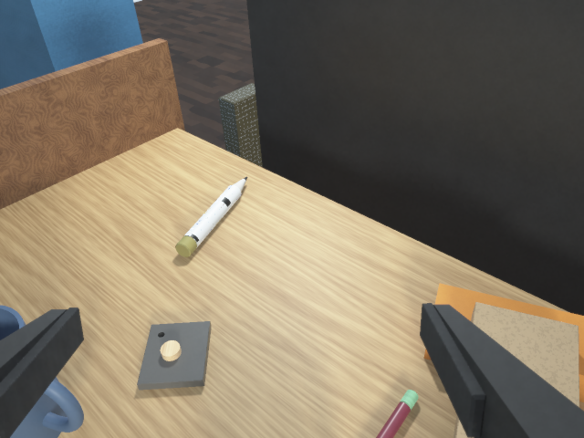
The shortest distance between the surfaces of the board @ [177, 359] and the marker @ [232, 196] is 9 cm.
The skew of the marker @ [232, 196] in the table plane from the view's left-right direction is 67 degrees.
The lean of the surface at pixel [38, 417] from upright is 1 degree.
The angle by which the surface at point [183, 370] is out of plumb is 90 degrees.
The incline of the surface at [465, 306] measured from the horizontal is 0 degrees.
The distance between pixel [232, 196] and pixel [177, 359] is 22 cm.
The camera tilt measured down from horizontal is 38 degrees.
